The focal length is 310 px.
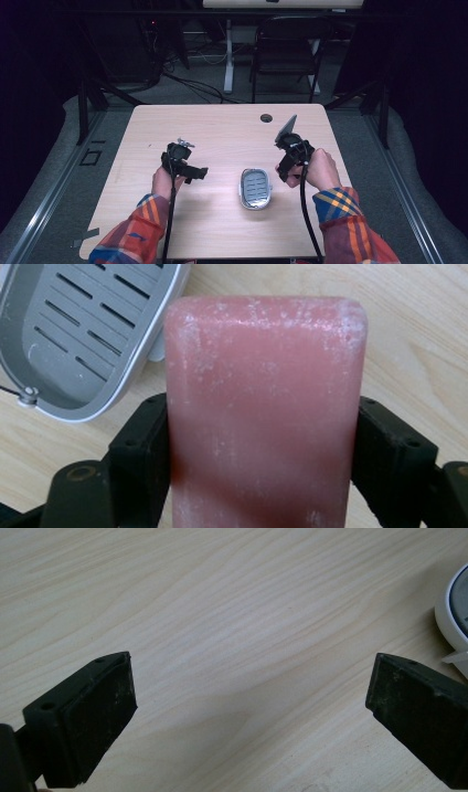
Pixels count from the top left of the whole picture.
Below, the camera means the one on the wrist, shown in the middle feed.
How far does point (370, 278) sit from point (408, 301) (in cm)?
2.8

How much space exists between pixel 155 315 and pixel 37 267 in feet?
0.261

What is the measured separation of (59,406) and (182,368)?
0.381ft

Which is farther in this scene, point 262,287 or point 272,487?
point 262,287

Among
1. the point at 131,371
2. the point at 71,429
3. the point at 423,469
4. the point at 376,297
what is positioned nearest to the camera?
the point at 423,469

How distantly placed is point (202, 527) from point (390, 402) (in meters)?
0.169

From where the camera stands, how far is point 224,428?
8.0cm

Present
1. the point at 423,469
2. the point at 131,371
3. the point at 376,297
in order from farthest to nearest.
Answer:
the point at 376,297 > the point at 131,371 > the point at 423,469

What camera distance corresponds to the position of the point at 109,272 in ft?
0.513

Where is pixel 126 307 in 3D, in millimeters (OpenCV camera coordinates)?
(-55, -45, 156)

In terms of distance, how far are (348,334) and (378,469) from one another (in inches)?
1.36

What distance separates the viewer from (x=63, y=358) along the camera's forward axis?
0.169m

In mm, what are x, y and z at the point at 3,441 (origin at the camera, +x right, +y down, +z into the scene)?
(-170, 34, 225)

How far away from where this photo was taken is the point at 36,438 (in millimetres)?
223

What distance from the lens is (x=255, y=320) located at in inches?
2.89

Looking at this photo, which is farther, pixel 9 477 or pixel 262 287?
pixel 9 477

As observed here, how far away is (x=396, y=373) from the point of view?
20.2cm

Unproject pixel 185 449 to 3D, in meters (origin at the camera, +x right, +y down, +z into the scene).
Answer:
(-0.013, 0.014, 0.083)

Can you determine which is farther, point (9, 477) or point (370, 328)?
point (9, 477)

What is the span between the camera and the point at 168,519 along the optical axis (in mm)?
238

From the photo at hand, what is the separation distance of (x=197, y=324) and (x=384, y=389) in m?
0.171

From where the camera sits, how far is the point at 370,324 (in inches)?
7.62

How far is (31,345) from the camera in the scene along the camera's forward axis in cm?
17.2
